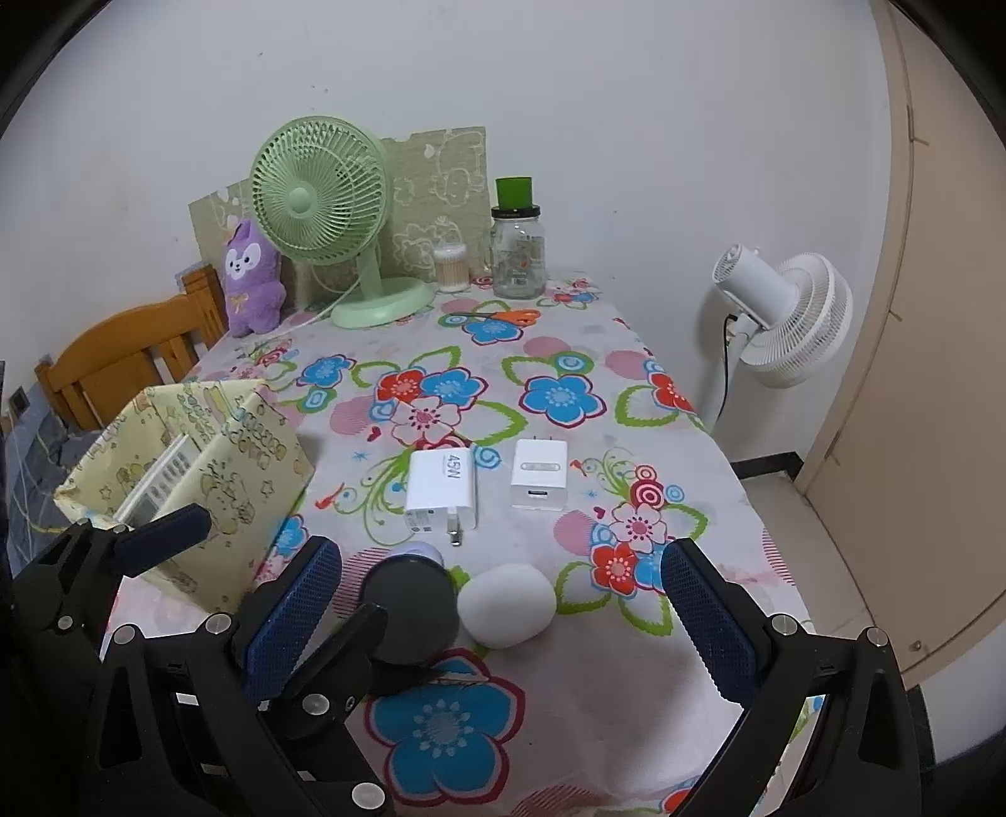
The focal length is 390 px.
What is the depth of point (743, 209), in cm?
58.2
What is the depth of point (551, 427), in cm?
33.1
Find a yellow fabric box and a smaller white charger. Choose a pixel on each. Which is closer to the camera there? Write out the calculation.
Yellow fabric box: pixel (249, 475), depth ≈ 22.2 cm
Smaller white charger: pixel (539, 475), depth ≈ 25.8 cm
Depths: 22.2 < 25.8
Closer to the camera: yellow fabric box
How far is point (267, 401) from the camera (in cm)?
24.2
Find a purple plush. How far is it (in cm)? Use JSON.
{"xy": [253, 288], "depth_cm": 53.2}
